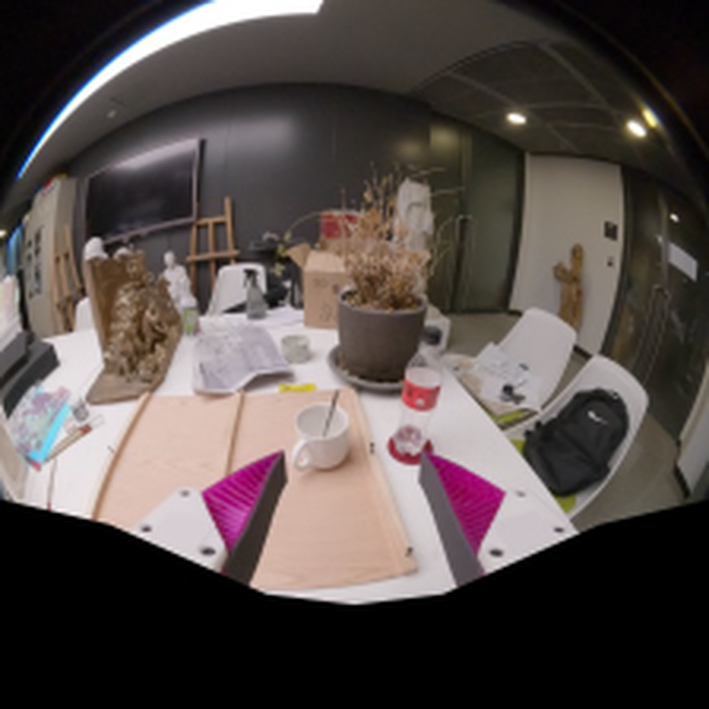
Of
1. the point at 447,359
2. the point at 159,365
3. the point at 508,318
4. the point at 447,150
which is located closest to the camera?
the point at 159,365

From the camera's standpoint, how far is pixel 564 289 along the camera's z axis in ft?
8.242

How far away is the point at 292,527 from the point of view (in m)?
0.344

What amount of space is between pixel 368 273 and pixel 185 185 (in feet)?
7.742

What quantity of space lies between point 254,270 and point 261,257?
1.590 m

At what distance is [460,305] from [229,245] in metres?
2.875

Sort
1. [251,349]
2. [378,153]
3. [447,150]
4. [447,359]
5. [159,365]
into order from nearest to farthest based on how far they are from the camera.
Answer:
1. [159,365]
2. [251,349]
3. [447,359]
4. [378,153]
5. [447,150]

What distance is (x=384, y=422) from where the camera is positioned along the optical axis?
1.890ft

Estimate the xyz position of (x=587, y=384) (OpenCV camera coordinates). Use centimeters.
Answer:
(92.9, 12.7, 80.7)

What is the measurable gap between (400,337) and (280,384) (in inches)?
12.62

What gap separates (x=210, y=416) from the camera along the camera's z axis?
54.6 centimetres

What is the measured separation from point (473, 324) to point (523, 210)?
1.942m

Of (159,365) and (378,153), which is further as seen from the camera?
(378,153)

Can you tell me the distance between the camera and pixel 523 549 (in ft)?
0.182

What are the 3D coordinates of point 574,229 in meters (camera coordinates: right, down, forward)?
(2.700, -1.528, 2.304)

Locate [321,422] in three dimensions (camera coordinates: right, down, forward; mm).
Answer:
(-63, 125, 486)

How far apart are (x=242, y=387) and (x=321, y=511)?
37.8cm

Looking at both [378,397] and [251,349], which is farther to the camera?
[251,349]

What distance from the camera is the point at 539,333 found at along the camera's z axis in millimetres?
1191

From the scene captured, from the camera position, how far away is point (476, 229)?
302.6 centimetres

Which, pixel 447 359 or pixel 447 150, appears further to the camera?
pixel 447 150

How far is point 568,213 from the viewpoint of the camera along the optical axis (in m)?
2.323

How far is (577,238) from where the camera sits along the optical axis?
229.9 centimetres
